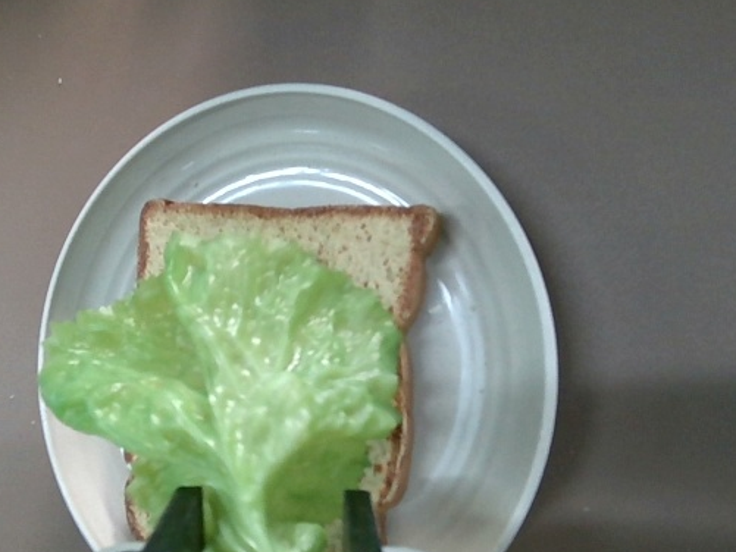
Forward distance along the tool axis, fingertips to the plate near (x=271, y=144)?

62mm

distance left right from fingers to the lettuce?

Left: 8mm

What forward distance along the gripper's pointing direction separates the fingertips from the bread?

27mm

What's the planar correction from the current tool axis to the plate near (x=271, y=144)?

Left: 4mm, then up: 117mm

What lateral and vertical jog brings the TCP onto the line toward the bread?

Right: 34mm, then up: 79mm

